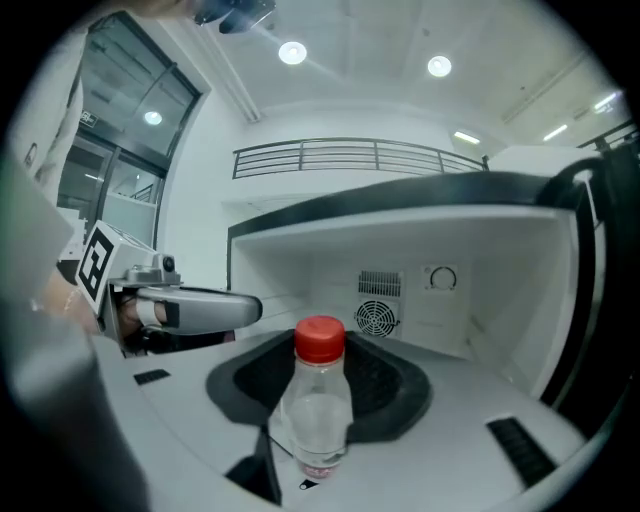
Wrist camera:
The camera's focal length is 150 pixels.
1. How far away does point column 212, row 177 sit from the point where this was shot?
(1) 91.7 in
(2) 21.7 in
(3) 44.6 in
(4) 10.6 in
(1) 91.7 in
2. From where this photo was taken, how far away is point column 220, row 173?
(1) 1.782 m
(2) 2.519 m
(2) 2.519 m
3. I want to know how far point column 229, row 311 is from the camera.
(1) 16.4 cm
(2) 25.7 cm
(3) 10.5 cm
(3) 10.5 cm
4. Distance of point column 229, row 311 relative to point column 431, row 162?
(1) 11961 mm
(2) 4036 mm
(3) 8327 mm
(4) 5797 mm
(2) 4036 mm
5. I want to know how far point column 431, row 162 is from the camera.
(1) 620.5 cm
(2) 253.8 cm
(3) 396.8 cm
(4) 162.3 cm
(2) 253.8 cm
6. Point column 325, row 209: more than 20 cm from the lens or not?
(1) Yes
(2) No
(2) No
